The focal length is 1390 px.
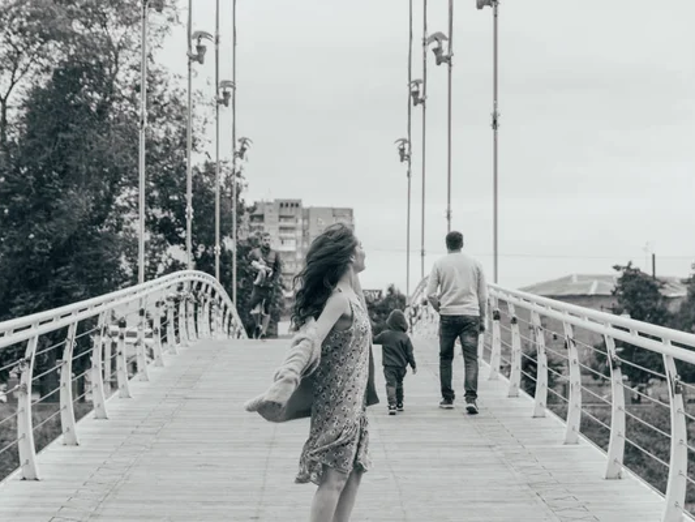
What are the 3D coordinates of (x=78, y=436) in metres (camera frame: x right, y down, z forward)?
(-2.06, 1.35, 10.63)

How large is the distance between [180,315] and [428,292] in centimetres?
794

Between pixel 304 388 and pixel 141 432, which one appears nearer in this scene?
pixel 304 388

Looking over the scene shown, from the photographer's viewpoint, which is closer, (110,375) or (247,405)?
(247,405)

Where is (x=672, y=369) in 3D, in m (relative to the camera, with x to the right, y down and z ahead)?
(1.67, 0.56, 7.16)

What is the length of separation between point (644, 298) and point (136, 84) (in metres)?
37.2

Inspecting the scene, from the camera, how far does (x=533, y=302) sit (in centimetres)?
1223

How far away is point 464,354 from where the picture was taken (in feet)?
40.0

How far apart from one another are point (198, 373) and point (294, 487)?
23.5ft

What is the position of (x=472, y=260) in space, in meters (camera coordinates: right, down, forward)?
(1.11, -0.01, 12.27)

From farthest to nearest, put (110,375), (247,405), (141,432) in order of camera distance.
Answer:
1. (110,375)
2. (141,432)
3. (247,405)

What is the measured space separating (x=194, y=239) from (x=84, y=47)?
9268 mm

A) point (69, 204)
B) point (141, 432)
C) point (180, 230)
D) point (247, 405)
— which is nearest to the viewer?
point (247, 405)

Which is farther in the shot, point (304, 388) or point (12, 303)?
point (12, 303)

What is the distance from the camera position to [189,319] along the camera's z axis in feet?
68.4

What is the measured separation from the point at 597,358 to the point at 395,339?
57214mm

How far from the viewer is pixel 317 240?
19.8ft

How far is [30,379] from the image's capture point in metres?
8.43

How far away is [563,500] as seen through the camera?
8.06 meters

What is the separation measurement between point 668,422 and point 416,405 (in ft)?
114

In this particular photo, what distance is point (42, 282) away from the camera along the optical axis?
1464 inches

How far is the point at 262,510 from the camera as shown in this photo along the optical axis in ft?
25.5

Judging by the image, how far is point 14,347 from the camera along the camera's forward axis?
3395 centimetres
